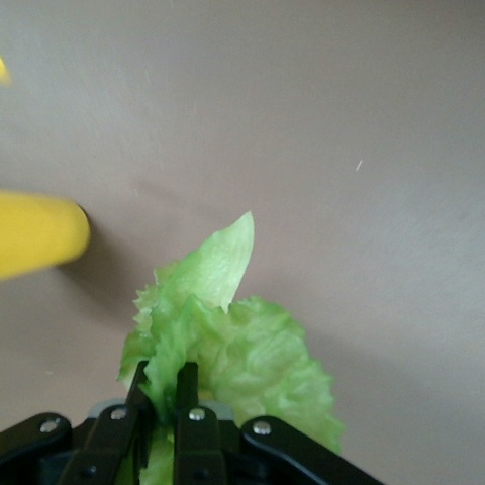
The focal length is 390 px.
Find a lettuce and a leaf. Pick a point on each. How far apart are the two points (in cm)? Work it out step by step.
Lettuce: at (249, 354), depth: about 15.4 cm
Leaf: at (222, 333), depth: about 15.4 cm
Offset in the image plane: about 1.3 cm
Depth offset = 15.4 - 15.4 = 0.0 cm
Distance = sqrt(offset in the image plane^2 + depth offset^2) = sqrt(1.3^2 + 0.0^2) = 1.3 cm
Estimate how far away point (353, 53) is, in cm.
26.0
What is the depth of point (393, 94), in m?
0.260
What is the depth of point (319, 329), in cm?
27.4
